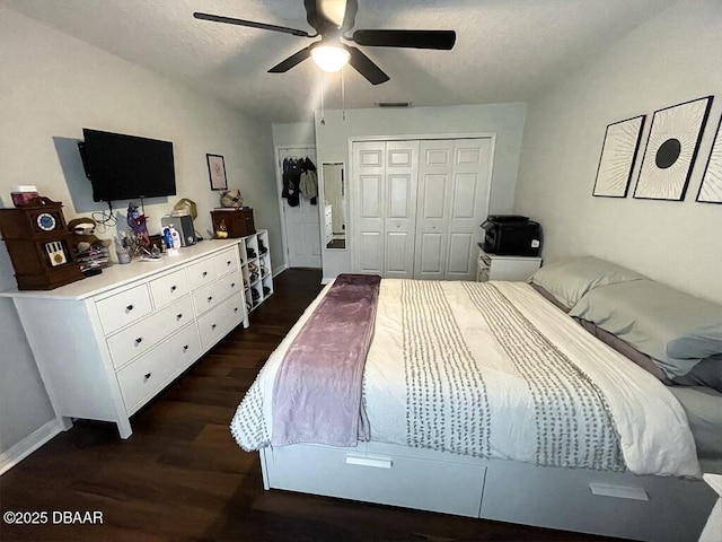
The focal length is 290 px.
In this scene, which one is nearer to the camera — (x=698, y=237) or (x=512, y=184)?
(x=698, y=237)

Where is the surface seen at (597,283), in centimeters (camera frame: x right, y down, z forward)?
(140, 8, 170)

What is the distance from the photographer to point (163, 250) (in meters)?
2.41

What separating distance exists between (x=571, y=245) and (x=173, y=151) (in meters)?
3.54

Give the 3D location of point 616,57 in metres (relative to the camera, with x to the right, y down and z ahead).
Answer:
(1.71, -1.43, 1.92)

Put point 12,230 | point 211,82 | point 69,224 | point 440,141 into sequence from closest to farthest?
1. point 12,230
2. point 69,224
3. point 211,82
4. point 440,141

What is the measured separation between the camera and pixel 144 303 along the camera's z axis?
72.4 inches

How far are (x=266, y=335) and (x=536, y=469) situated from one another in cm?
242

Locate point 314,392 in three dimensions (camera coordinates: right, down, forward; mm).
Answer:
(-197, 510, 1206)

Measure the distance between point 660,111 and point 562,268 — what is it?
3.26ft

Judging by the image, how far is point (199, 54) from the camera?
2.08 m

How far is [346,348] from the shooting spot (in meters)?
1.36

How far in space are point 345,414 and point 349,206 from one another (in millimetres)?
3263

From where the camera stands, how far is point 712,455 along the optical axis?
104 cm

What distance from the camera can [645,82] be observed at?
66.9 inches

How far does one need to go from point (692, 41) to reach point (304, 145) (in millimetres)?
4092

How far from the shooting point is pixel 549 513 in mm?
1236

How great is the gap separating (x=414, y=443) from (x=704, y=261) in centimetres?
159

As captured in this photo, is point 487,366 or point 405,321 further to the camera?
point 405,321

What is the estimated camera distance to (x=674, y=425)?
1004 millimetres

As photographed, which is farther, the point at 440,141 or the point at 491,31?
the point at 440,141

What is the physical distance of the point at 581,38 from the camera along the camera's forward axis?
189cm

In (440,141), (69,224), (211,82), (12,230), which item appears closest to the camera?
(12,230)
